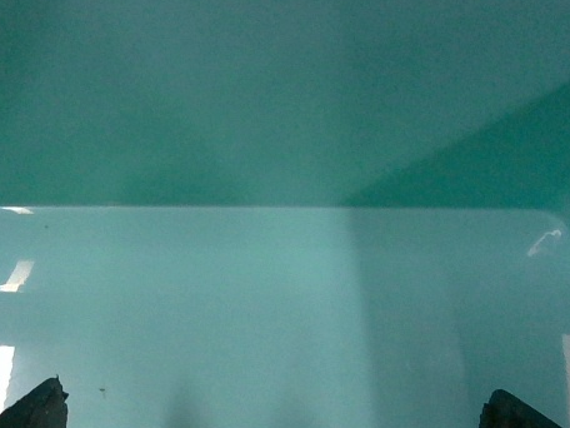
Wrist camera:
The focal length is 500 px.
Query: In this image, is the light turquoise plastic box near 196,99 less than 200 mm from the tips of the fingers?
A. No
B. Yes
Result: B.
